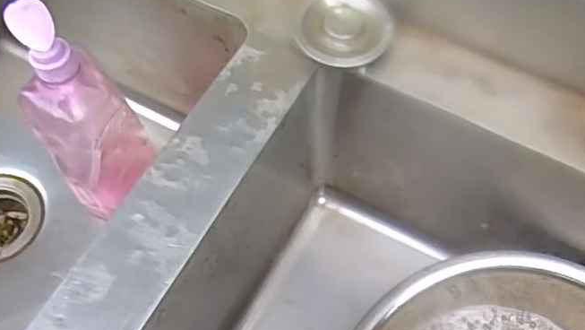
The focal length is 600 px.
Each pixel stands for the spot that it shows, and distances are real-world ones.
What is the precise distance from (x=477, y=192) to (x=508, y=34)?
0.149 meters

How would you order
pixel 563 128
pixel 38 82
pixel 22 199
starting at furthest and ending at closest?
pixel 22 199
pixel 38 82
pixel 563 128

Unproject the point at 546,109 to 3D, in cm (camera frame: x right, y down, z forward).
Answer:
(21.1, -4.5, 48.8)

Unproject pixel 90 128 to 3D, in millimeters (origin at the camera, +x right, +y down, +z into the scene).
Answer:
(-182, -31, 581)

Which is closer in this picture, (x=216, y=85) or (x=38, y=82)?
(x=216, y=85)

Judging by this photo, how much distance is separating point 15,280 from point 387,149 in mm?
443

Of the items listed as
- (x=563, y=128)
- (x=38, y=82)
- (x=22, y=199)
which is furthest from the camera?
(x=22, y=199)

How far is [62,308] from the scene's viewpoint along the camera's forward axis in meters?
0.419

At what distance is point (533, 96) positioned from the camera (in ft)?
1.625

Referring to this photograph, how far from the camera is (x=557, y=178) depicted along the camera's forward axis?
0.489m

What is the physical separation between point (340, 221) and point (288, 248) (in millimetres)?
69

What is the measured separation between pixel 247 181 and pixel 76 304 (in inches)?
5.93

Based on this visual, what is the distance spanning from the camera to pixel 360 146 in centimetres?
60.6

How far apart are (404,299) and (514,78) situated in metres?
0.218

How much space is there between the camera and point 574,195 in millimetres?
502

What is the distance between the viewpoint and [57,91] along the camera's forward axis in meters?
0.564

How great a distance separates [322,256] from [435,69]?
263mm

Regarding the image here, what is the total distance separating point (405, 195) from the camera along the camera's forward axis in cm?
63.9

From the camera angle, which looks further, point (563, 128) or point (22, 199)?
point (22, 199)

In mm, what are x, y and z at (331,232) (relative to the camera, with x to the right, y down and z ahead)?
(48, 79, 693)

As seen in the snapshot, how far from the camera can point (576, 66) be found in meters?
0.492

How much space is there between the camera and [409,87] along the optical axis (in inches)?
20.26
